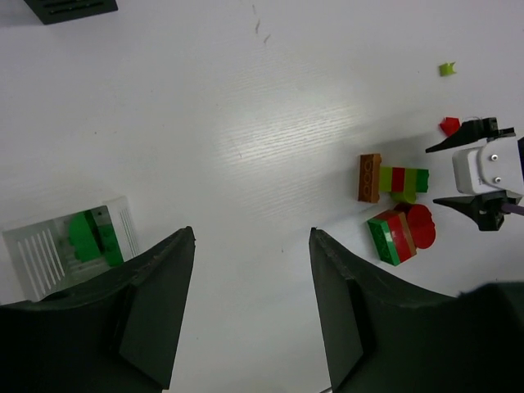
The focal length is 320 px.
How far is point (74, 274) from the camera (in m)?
0.339
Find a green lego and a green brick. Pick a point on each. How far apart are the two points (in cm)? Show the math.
Green lego: at (379, 228), depth ≈ 42.3 cm
Green brick: at (386, 171), depth ≈ 40.9 cm
Gap across the image ≈ 7.5 cm
Depth gap = 42.3 - 40.9 = 1.4 cm
Distance = √(gap across the image² + depth gap²) = √(7.5² + 1.4²) = 7.6 cm
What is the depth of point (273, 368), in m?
0.415
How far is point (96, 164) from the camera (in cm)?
34.2
